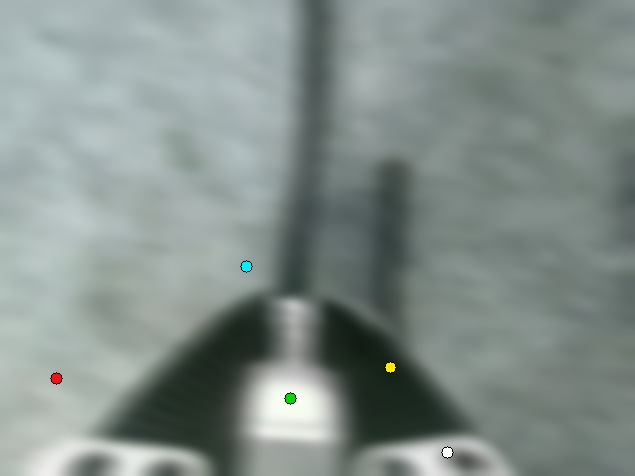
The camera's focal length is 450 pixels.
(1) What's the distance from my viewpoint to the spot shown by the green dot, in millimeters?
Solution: 126
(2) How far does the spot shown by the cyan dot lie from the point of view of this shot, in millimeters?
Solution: 131
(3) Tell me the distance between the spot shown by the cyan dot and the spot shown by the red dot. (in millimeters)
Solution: 69
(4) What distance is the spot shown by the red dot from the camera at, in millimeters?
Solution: 139
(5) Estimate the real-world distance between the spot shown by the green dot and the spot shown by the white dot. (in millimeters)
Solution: 60
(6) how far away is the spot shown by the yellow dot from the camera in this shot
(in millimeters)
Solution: 99
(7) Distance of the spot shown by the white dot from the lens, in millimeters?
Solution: 73
